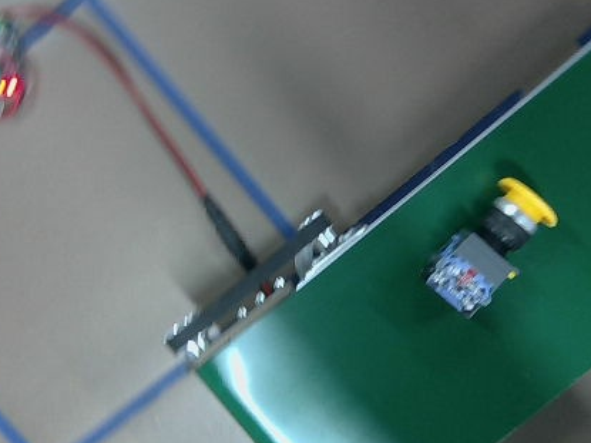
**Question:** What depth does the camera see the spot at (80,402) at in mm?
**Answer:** ~472 millimetres

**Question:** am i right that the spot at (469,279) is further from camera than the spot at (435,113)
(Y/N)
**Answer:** N

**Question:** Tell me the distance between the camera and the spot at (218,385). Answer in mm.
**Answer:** ~391 millimetres

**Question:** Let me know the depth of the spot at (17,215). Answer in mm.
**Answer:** ~465 millimetres

